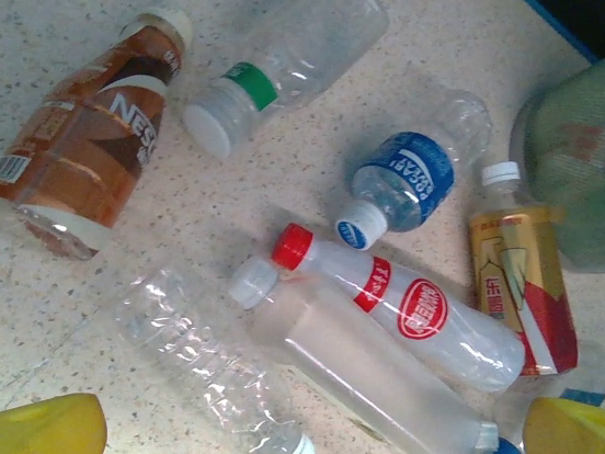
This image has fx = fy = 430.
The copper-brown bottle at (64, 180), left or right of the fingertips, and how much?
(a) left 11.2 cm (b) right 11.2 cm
(a)
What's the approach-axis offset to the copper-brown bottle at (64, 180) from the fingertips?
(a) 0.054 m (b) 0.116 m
(b)
